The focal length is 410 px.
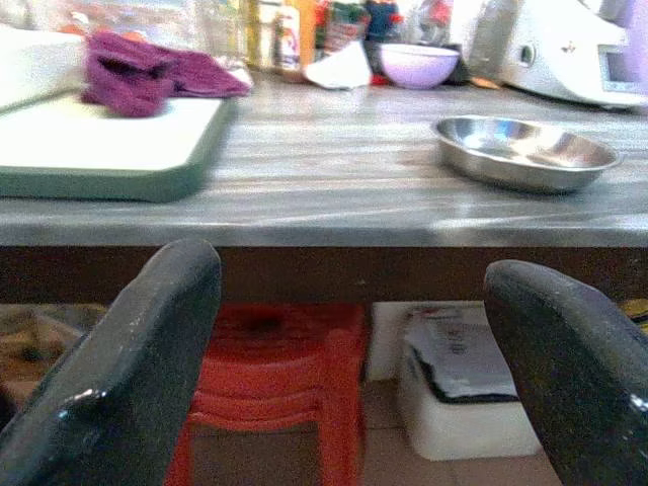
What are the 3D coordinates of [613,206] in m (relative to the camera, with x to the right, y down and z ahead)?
(0.224, -0.028, 0.319)

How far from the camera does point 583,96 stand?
0.654 meters

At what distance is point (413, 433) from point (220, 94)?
0.776 metres

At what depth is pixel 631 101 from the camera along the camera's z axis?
652mm

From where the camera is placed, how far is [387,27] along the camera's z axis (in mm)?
771

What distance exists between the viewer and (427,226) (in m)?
0.274

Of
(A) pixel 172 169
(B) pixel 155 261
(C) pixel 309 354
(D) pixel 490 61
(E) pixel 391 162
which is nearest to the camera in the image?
(B) pixel 155 261

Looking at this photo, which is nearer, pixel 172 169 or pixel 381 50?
pixel 172 169

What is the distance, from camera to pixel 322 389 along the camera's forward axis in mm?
536

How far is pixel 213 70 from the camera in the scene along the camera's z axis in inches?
19.25

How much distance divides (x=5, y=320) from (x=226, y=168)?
2.660ft

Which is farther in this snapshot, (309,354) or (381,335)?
(381,335)

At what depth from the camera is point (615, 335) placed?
0.209 ft

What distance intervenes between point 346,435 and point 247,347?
0.203 meters

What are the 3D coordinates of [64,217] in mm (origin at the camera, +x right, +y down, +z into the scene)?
(-159, -15, 247)

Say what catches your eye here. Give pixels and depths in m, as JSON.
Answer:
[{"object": "shallow shiny steel dish", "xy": [525, 151], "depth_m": 0.392}]

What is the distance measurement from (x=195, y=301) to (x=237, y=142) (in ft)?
1.102

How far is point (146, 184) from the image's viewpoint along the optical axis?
0.850ft
